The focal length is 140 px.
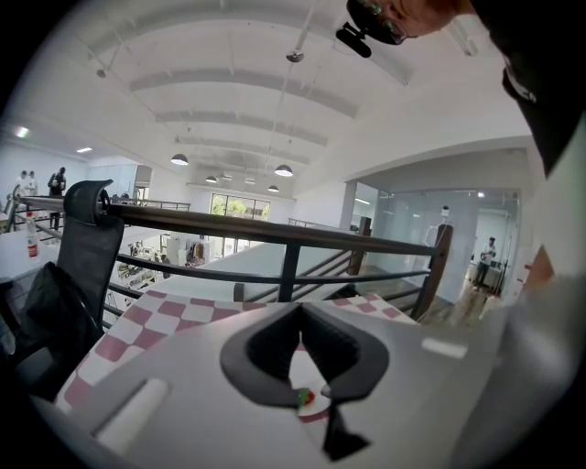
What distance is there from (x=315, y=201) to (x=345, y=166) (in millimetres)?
1774

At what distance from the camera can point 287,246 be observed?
0.537 metres

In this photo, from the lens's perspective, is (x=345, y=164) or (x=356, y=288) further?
(x=345, y=164)

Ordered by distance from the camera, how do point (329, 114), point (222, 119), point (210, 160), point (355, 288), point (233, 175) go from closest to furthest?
point (355, 288) → point (329, 114) → point (222, 119) → point (210, 160) → point (233, 175)

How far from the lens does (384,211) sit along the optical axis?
3.752m

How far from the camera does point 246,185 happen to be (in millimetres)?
5230

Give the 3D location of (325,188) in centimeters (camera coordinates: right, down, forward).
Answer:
(91.4, -138.7, 395.8)

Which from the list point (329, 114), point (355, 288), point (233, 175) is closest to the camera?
point (355, 288)

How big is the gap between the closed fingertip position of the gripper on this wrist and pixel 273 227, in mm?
403

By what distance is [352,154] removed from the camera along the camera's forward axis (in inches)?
101.48

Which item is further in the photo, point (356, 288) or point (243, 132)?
point (243, 132)

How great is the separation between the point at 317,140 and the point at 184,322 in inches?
176.91

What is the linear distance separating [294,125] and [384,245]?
3767 mm

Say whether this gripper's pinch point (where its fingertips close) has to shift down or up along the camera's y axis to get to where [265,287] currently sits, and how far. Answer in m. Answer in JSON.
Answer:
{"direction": "down", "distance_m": 0.740}

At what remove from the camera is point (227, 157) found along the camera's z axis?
448.7 centimetres

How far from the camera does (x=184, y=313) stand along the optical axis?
30.3cm

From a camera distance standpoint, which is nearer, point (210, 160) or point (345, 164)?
point (345, 164)

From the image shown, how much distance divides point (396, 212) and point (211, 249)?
6662 millimetres

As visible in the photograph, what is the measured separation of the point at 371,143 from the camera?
2.033 meters

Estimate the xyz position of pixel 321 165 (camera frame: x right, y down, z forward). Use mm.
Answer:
(839, -2163, 4002)

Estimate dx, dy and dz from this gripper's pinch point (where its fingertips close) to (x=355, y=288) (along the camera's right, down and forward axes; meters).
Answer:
(1.044, 0.876, 2.083)

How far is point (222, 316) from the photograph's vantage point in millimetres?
343

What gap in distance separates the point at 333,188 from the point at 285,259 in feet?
11.547

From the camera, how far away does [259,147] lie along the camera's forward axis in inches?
160.00

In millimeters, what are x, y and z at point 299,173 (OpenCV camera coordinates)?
(201, -2486, 5342)

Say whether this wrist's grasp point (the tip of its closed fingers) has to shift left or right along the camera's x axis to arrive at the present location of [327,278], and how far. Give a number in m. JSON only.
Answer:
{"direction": "right", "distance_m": 0.145}

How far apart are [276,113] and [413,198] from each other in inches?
162.84
